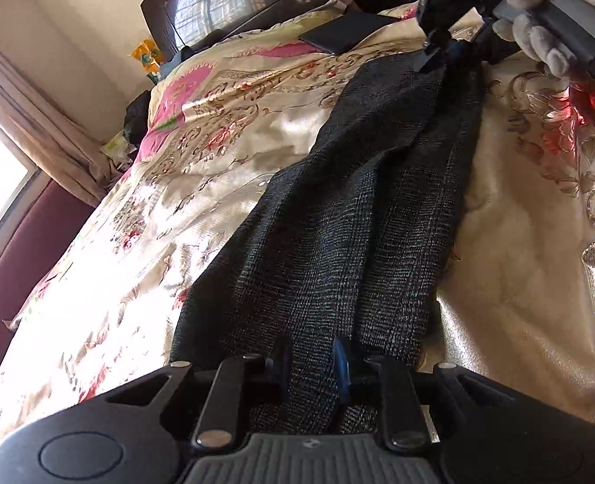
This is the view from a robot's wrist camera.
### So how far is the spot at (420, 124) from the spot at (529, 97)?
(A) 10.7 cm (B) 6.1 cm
(A)

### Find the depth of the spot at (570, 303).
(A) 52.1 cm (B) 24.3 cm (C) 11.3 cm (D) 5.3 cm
(C)

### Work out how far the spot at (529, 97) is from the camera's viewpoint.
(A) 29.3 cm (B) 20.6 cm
(B)

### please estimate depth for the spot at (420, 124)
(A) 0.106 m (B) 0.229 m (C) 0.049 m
(B)

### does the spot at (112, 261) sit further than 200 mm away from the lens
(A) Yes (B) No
(A)

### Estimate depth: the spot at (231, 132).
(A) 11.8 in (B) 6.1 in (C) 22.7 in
(C)

